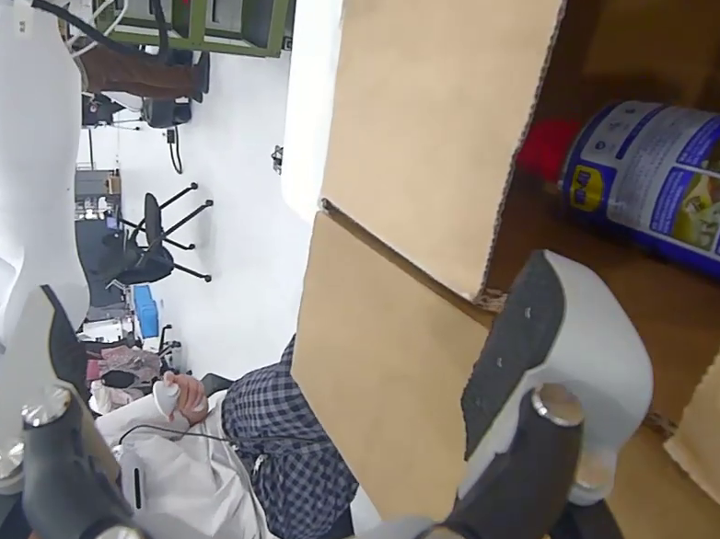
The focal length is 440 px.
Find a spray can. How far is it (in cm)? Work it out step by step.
Pixel: (683, 198)
Endpoints: (636, 243), (693, 109)
Size in pixels = √((693 − 636)² + (243 − 109)²) = 146 px
Real size ≈ 6.0 cm
Distance = focal length × real size / size in pixels = 440 × 6.0 / 146 = 18.1 cm
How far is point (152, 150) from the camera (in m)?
3.978
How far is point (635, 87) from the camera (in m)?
0.225
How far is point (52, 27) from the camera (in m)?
0.298
